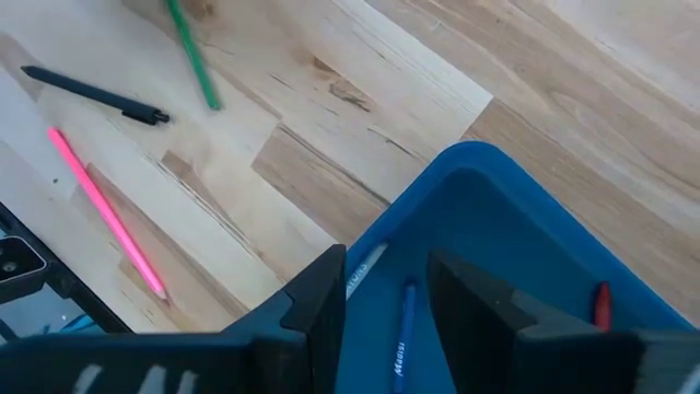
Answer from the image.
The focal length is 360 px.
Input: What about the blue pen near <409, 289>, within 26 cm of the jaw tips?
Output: yes
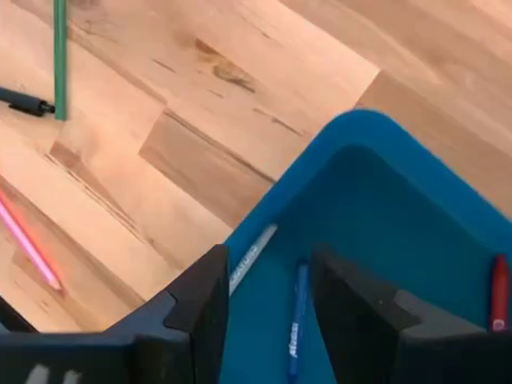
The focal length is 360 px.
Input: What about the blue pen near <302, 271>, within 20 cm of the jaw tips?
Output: yes
